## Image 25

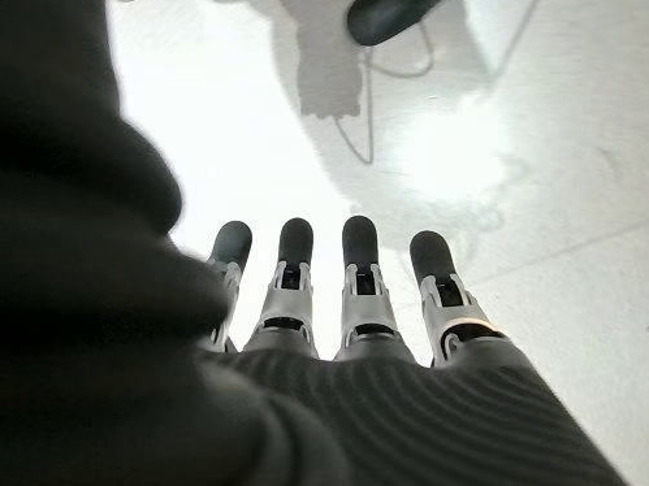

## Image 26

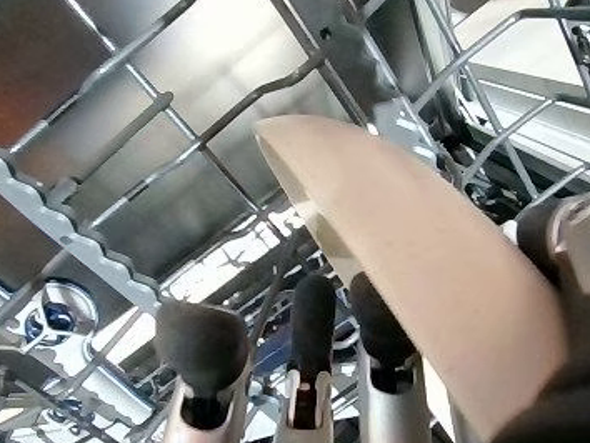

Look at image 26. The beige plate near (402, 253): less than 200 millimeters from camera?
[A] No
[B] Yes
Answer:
B
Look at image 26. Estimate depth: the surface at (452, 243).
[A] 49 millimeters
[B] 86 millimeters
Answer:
B
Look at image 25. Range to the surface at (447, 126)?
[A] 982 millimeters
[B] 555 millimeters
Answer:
B
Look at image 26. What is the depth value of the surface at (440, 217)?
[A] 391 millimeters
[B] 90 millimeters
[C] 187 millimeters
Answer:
B
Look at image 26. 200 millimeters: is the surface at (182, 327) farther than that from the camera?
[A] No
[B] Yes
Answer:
A
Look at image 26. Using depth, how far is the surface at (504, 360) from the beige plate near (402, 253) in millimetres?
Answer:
24 millimeters.
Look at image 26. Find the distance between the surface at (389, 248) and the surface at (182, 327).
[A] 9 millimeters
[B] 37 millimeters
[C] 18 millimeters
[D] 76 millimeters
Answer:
B
